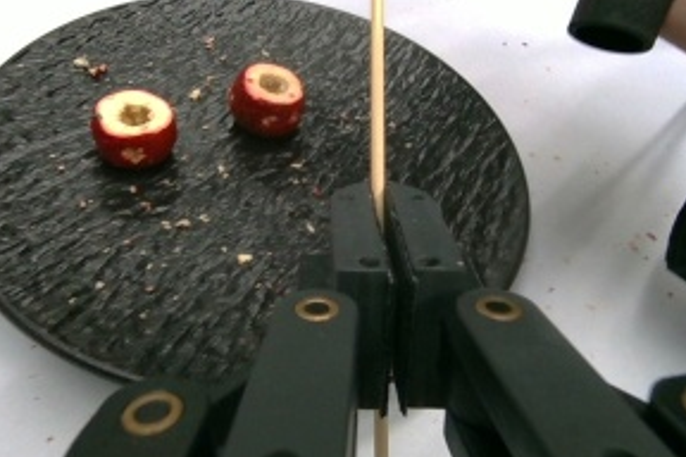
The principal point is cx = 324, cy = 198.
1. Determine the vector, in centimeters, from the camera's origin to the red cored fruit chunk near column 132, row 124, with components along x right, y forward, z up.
(-7.1, 19.0, 2.7)
